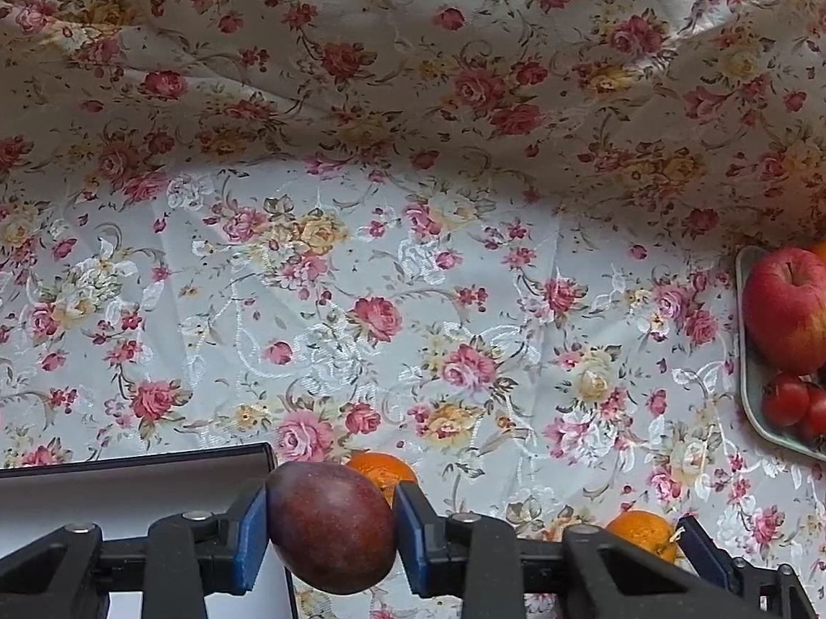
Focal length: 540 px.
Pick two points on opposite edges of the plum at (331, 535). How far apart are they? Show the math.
True size ≈ 3.3 cm
Opposite edges: (331, 463), (331, 594)
Size in the image = 594 − 463 = 131 px
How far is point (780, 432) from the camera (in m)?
0.260
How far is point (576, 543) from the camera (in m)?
0.088
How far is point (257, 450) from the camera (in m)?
0.224
